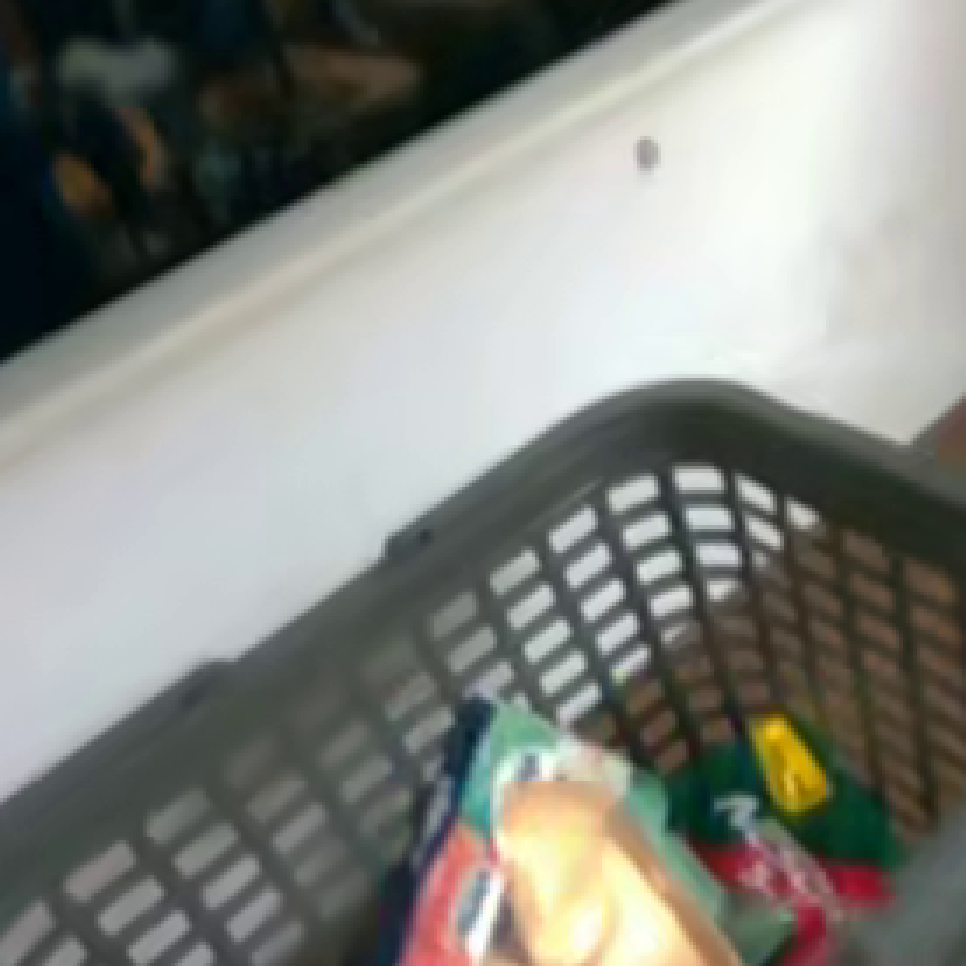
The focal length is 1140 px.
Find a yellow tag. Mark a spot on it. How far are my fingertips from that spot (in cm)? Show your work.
Where the fingertips would meet: pixel (593, 807), depth ≈ 9.5 cm
Yellow tag: pixel (799, 789), depth ≈ 59.5 cm
Forward = object depth − fingertip depth = 59.5 − 9.5 = 50.0 cm
Right of the fingertips ≈ 10.3 cm
Down from the fingertips ≈ 16.8 cm
Straight-line distance = √(forward² + right² + down²) = √(50.0² + 10.3² + 16.8²) = 53.7 cm
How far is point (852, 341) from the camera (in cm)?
85.2
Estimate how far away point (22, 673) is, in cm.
56.1
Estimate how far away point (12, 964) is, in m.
0.448
